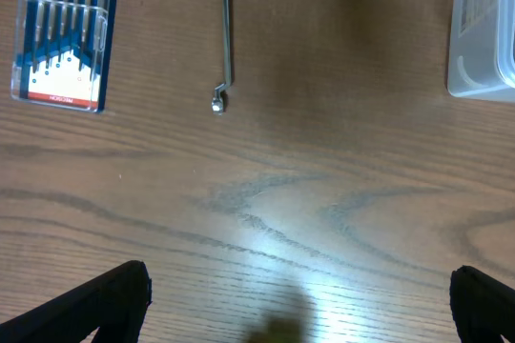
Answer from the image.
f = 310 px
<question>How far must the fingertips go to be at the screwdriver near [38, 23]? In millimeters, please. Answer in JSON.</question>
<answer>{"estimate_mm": 322}</answer>
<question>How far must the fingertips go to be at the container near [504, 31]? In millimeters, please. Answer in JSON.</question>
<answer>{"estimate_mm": 173}</answer>
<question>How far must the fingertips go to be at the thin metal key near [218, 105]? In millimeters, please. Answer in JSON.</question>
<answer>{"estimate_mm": 204}</answer>
